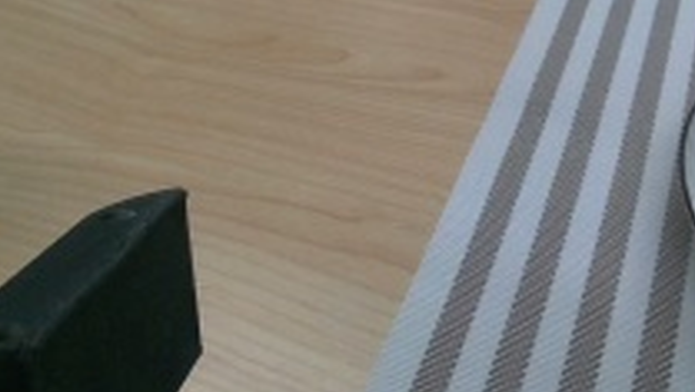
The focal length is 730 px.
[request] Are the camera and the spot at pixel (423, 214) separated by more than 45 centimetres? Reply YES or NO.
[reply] NO
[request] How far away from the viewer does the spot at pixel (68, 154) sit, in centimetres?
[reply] 33.1
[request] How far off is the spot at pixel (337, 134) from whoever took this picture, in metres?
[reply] 0.321
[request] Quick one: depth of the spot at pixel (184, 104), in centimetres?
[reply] 34.6
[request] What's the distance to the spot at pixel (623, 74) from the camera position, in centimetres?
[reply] 32.6
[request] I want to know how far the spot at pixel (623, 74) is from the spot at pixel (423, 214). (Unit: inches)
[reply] 4.9
